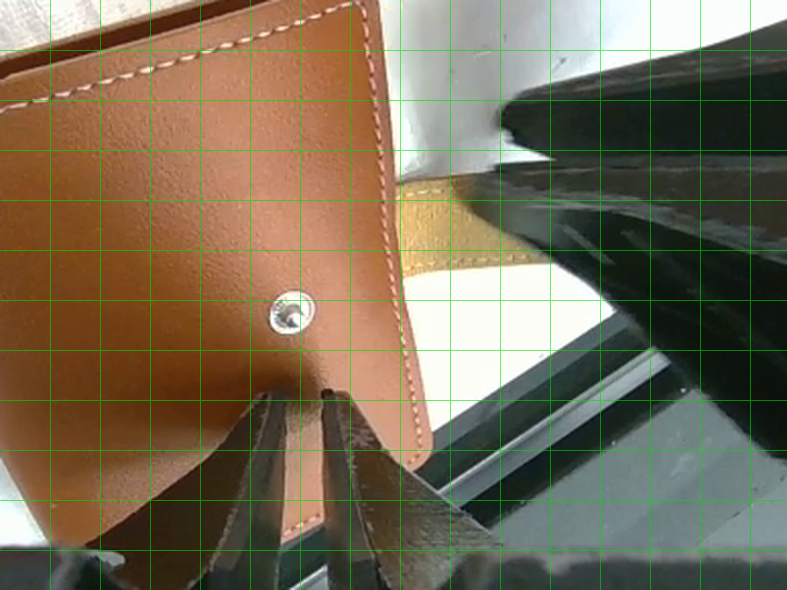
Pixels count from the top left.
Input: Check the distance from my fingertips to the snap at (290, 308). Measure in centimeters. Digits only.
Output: 2.0
